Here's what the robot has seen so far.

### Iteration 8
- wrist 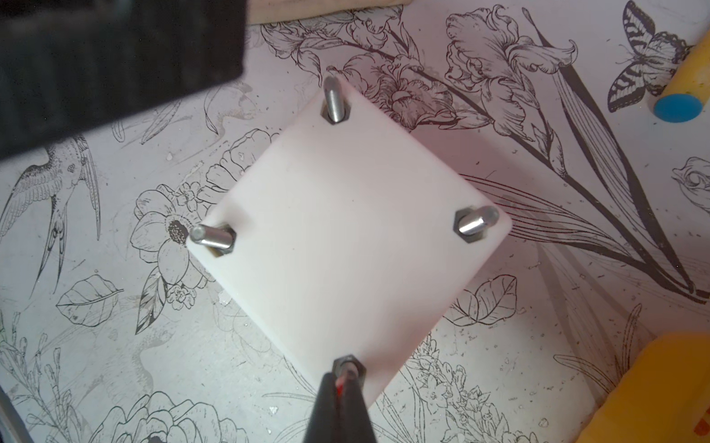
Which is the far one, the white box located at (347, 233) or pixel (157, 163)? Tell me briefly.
Pixel (157, 163), I'd say.
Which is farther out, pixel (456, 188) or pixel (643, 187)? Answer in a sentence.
That's pixel (643, 187).
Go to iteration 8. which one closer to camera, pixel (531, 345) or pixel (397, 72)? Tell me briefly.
Looks like pixel (531, 345).

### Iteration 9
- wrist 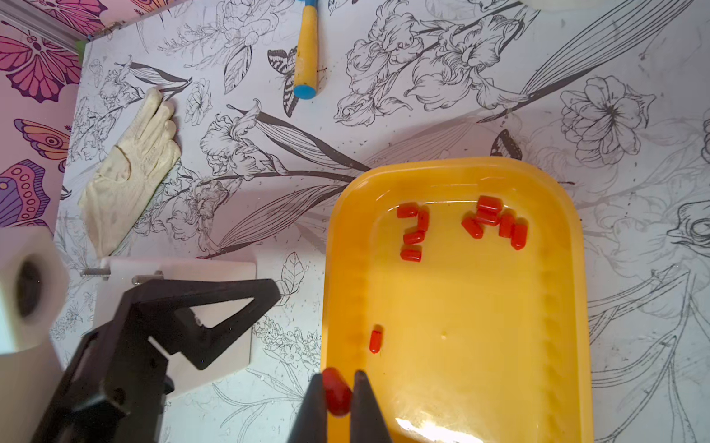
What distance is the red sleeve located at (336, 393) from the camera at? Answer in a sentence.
That's 86mm.
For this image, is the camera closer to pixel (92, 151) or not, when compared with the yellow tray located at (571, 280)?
No.
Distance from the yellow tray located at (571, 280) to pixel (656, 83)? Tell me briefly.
About 161mm.

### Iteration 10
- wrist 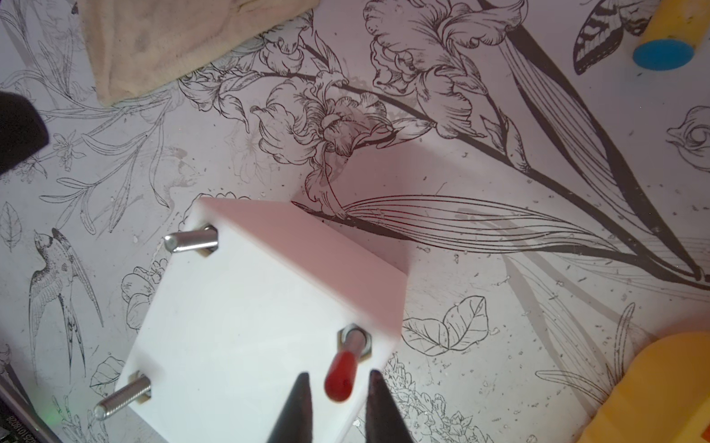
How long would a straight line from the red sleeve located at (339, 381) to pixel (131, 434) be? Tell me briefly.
Somewhere around 318mm.
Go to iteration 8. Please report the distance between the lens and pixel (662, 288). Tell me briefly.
Estimated at 235mm.
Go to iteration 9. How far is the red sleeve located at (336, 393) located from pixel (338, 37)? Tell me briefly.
Somewhere around 352mm.
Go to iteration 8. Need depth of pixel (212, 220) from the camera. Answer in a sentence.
It's 139mm away.
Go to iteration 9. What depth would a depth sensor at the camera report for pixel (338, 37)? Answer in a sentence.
It's roughly 343mm from the lens.
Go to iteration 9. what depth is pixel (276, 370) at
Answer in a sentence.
Its depth is about 325mm.
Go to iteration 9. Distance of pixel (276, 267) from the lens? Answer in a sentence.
Its depth is about 340mm.
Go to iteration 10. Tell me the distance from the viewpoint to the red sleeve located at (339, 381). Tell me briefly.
Approximately 94mm.
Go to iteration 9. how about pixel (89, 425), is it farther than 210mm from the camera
No.
